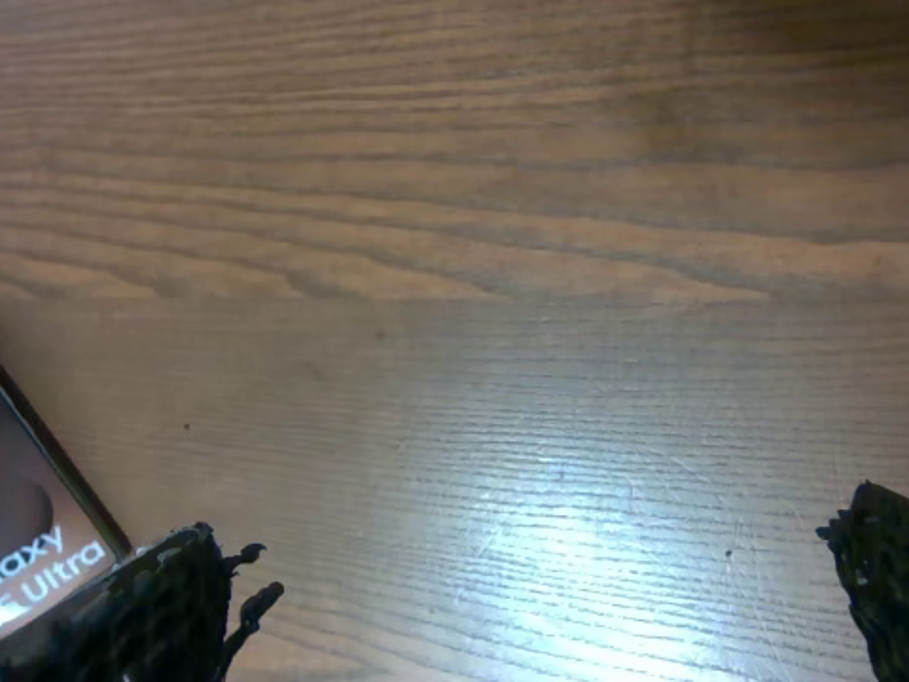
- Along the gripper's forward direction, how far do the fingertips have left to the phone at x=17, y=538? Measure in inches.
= 6.9
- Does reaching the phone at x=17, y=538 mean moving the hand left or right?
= left
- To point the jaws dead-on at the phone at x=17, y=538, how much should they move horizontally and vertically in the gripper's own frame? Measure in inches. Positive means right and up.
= [-10.3, -6.3]
